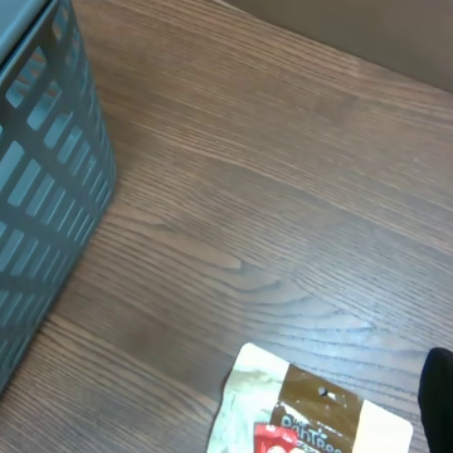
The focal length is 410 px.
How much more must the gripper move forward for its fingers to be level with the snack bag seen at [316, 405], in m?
0.175 meters along the approach axis.

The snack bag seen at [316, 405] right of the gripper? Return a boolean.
true

